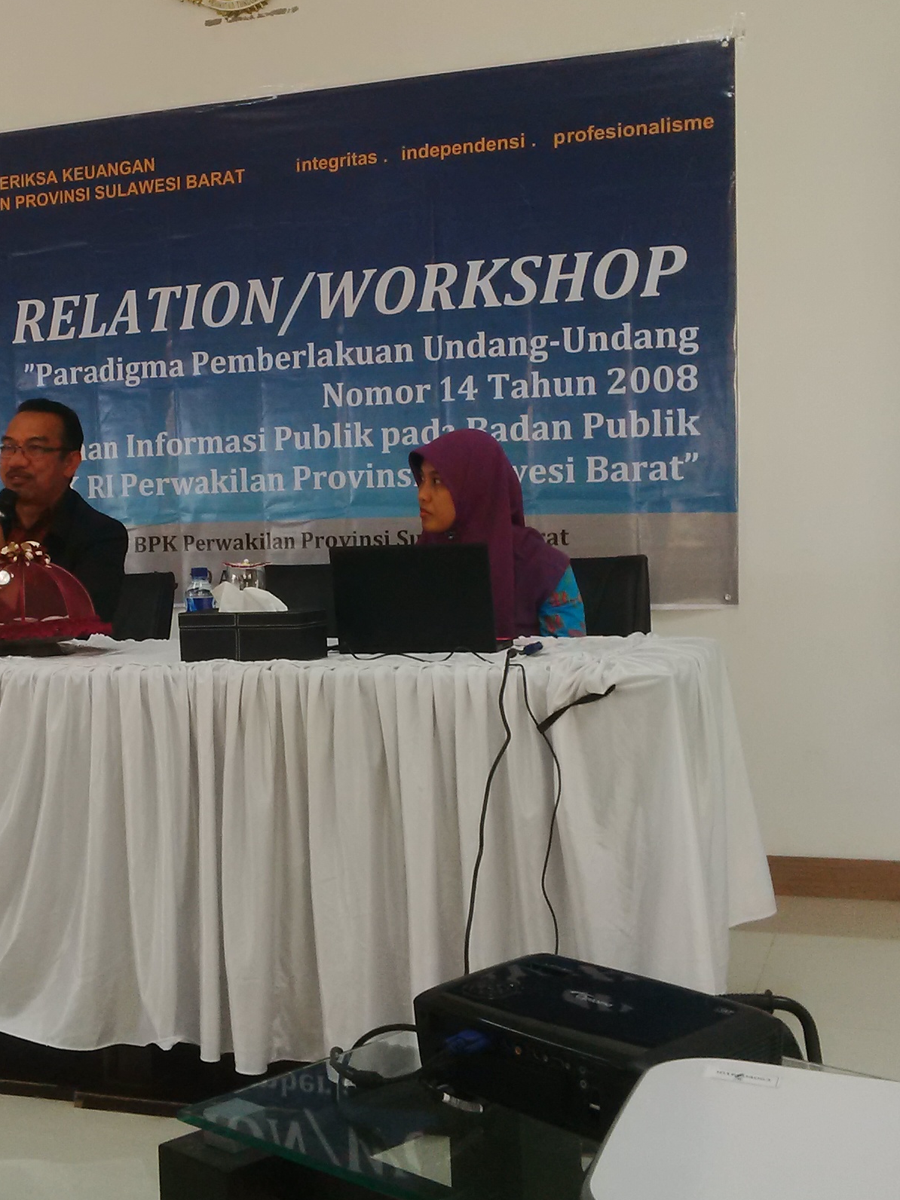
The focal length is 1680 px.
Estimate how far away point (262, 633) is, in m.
3.038
